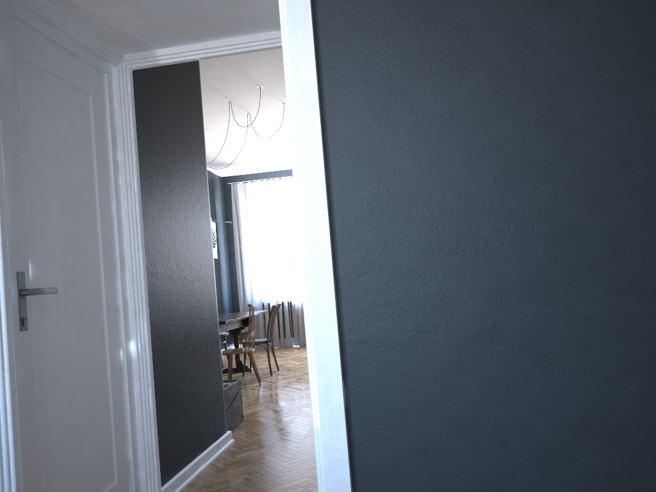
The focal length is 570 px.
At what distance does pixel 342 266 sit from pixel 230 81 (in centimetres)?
422

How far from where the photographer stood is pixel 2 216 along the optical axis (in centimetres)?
184

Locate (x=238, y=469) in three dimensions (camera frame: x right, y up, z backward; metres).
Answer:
(-0.52, -1.24, -3.30)

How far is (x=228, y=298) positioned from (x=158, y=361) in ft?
21.7

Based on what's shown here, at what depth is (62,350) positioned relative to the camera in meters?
2.24

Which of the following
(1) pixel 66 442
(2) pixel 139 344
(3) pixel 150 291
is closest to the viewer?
(1) pixel 66 442

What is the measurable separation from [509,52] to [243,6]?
1.27 m

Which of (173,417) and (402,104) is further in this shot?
(173,417)

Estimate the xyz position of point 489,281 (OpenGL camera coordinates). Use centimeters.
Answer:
(45, -7, -158)

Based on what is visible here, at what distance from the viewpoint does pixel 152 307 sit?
2950 mm

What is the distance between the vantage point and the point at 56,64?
2351 millimetres

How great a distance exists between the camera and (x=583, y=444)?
1.53 meters

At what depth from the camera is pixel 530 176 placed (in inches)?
61.9

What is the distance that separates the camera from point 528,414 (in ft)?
5.11

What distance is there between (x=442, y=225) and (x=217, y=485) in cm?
216

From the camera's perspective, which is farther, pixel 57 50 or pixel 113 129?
pixel 113 129

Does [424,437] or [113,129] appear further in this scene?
[113,129]

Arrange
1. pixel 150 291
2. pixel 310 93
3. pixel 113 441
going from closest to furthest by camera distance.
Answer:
pixel 310 93
pixel 113 441
pixel 150 291

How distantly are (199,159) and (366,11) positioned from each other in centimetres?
236

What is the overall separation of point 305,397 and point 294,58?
397 centimetres

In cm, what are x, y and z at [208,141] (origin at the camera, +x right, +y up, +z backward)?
(-158, 151, -751)

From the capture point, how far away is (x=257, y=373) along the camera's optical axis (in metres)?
5.99

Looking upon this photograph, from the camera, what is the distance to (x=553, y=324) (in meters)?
1.55
